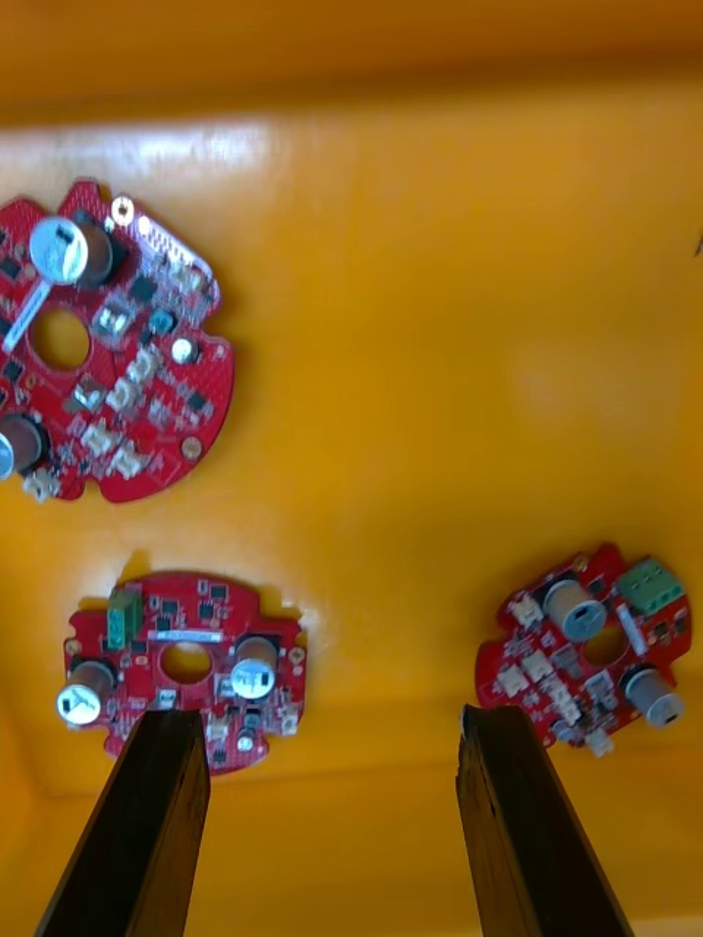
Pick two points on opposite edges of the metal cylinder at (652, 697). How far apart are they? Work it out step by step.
True span ≈ 1.5 cm
Edges: (639, 710), (667, 684)
Span in pixels = √((667 − 639)² + (710 − 684)²) = 38 px
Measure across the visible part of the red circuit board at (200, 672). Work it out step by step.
True span ≈ 9.2 cm
Edges: (65, 648), (303, 691)
Span in pixels = √((303 − 65)² + (691 − 648)²) = 242 px
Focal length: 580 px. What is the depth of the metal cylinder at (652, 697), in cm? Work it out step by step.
Depth = focal length × true span / span in pixels = 580 × 1.5 / 38 = 22.9 cm
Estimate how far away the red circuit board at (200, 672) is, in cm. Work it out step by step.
Depth = focal length × true span / span in pixels = 580 × 9.2 / 242 = 22.0 cm
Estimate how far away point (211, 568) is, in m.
0.211
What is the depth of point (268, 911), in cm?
21.4
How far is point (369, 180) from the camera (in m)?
0.161
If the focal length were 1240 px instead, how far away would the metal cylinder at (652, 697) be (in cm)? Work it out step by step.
Depth = focal length × true span / span in pixels = 1240 × 1.5 / 38 = 48.9 cm
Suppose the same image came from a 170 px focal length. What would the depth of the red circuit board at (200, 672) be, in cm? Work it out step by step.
Depth = focal length × true span / span in pixels = 170 × 9.2 / 242 = 6.5 cm
